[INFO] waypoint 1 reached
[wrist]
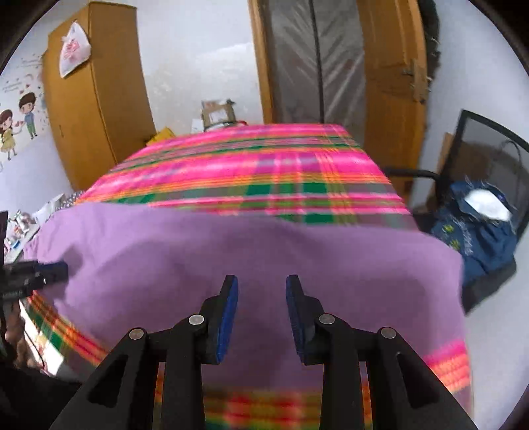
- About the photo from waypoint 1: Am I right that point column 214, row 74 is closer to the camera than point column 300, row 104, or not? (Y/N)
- Y
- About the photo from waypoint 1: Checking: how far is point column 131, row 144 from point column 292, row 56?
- 55.4 in
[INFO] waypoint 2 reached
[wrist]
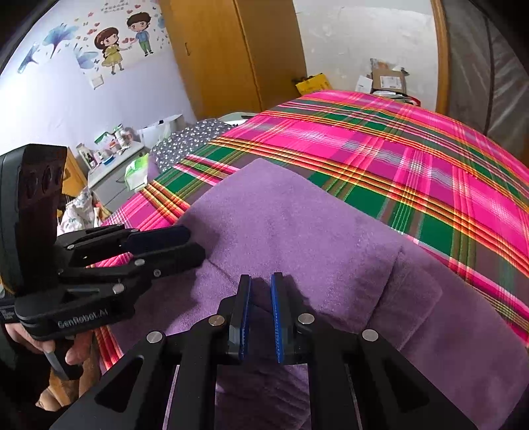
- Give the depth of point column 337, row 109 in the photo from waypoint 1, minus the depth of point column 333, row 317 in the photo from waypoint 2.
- 54.3 in
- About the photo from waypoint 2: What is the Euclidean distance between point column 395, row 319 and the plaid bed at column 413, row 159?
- 8.6 in
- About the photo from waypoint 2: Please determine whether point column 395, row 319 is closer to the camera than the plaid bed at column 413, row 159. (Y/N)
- Y
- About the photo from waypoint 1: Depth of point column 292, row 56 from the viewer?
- 47.0 in
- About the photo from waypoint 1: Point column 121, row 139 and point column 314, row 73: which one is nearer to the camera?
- Point column 121, row 139
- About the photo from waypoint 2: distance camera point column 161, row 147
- 20.8 in
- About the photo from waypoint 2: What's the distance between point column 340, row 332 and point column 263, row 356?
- 2.0 in
